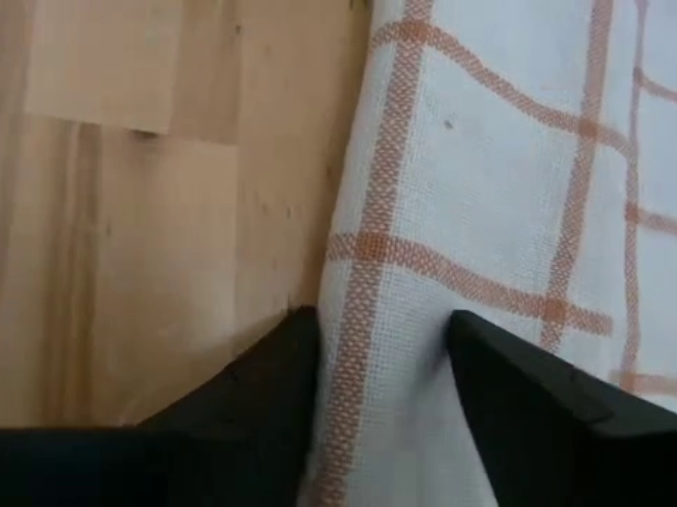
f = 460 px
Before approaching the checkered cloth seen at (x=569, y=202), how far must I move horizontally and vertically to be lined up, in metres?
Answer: right: 0.054 meters, up: 0.024 meters
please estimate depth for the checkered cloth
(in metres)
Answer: 0.132 meters
